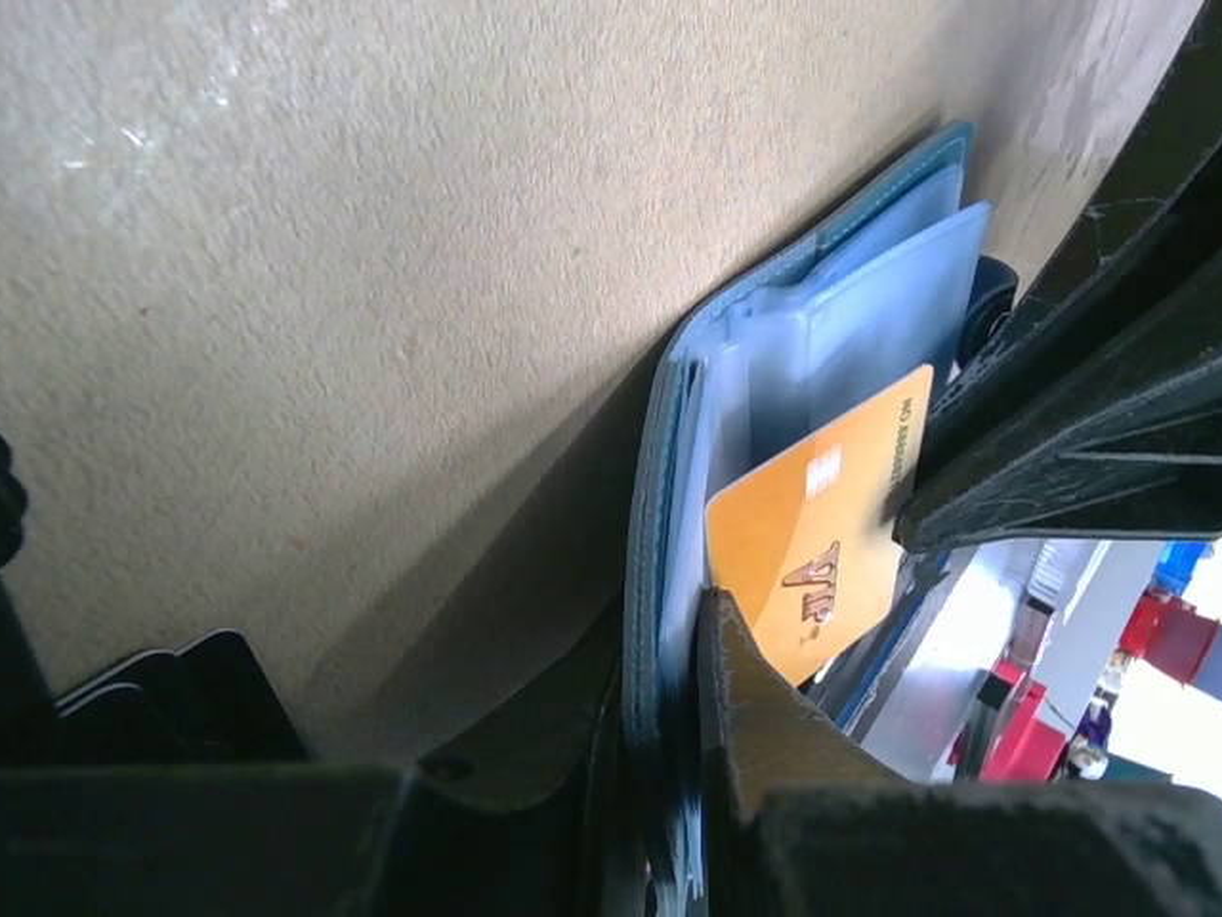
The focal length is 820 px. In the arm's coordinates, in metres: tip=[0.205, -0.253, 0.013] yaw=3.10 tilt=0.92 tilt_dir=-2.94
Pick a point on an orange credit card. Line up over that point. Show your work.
Orange credit card: at (800, 520)
Going straight down, the gripper lands at: (635, 575)
Gap right in the image ≈ 0.023 m
Gap up in the image ≈ 0.009 m
Image right, in the arm's axes = (cos(yaw), sin(yaw)) = (cos(3.10), sin(3.10)) = (-0.999, 0.042)
Image up, in the arm's axes = (-sin(yaw), cos(yaw)) = (-0.042, -0.999)
Move = gap right · image right + gap up · image up = 0.023 · (-0.999, 0.042) + 0.009 · (-0.042, -0.999) = (-0.023, -0.008) m
Target = tip + move = (0.205, -0.253) + (-0.023, -0.008) = (0.182, -0.261) m
Length of the move = √((-0.023)² + (-0.008)²) = 0.024 m
Lined up before the move (within 0.02 m)? 0.024 ≥ 0.02, so no
